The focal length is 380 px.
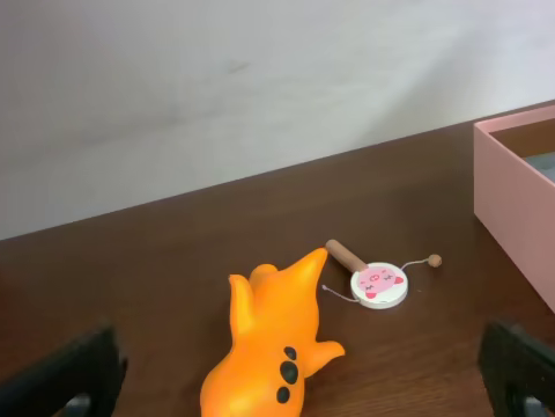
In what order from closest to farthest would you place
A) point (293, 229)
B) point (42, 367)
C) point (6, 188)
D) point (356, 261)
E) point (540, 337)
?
point (42, 367)
point (540, 337)
point (356, 261)
point (293, 229)
point (6, 188)

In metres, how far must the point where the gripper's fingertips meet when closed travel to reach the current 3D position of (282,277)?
0.196

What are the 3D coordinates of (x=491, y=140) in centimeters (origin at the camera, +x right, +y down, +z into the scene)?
(18.6, -5.9, 31.2)

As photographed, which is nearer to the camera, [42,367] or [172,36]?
[42,367]

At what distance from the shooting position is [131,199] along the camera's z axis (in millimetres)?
664

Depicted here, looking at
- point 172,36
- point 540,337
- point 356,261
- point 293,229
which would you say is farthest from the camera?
point 172,36

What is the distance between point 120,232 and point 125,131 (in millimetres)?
158

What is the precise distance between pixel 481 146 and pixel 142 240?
0.448m

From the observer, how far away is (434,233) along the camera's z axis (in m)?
0.380

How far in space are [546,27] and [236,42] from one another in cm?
46.2

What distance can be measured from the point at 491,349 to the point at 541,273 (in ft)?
0.778

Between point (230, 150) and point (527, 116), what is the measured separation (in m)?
0.424

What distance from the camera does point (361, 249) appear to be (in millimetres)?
391

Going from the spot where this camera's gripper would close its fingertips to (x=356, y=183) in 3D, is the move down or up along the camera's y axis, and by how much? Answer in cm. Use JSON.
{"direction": "up", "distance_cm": 6.9}

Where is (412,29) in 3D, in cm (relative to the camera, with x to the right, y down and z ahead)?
(19.7, -26.1, 53.3)

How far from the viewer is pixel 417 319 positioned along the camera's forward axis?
0.968 ft

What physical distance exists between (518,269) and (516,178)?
0.083 m

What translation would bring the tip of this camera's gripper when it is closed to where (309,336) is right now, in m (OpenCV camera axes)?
(0.017, 0.058, 0.175)

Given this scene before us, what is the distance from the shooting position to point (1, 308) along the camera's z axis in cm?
49.2

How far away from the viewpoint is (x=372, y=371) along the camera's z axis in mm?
268

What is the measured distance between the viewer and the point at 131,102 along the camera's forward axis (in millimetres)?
585

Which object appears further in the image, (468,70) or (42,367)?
(468,70)

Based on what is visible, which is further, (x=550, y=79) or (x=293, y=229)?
(x=550, y=79)

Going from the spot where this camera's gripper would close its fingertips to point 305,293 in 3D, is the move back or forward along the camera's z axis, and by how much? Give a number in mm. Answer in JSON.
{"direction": "forward", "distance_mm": 192}

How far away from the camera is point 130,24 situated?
536mm

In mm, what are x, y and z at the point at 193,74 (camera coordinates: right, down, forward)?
(-123, -198, 566)

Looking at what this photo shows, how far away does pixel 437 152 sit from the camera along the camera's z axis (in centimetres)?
53.0
